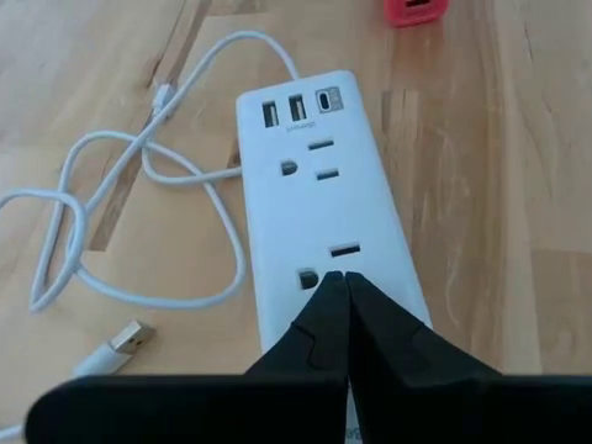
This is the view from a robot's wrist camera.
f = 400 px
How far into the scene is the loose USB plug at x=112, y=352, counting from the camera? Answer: 0.148m.
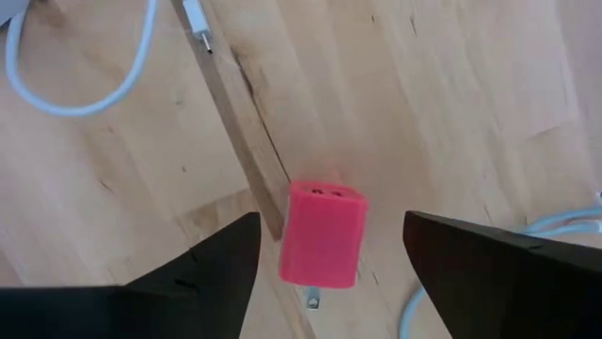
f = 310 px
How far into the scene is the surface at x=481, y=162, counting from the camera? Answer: 0.159m.
